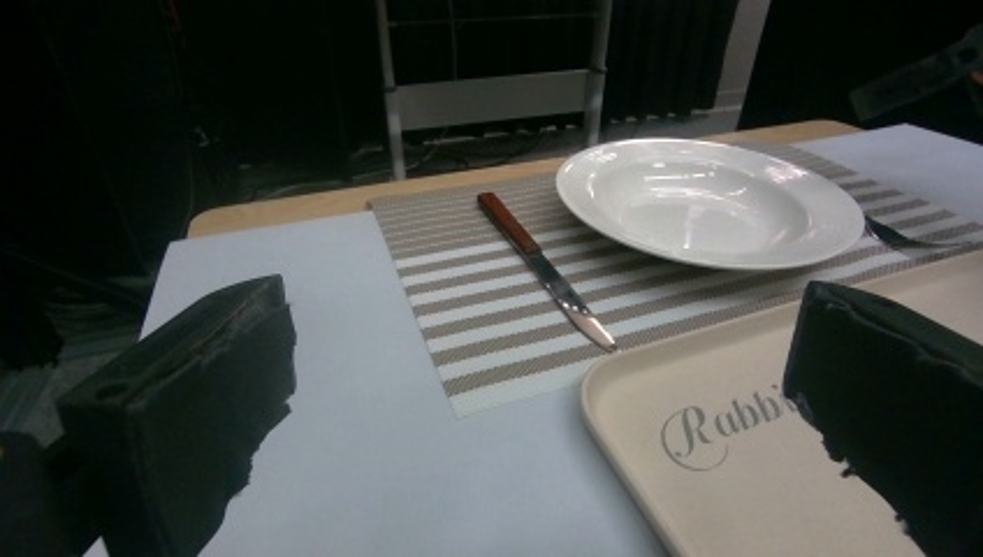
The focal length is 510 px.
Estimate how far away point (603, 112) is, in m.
2.419
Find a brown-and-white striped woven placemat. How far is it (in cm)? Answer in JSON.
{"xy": [511, 351], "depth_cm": 28.3}
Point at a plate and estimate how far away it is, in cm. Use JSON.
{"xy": [708, 203], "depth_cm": 41.7}
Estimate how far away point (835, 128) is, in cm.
65.8
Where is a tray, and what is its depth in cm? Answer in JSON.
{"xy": [743, 493], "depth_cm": 20.9}
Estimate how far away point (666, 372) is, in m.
0.265
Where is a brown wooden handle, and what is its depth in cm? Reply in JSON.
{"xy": [499, 214], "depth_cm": 39.7}
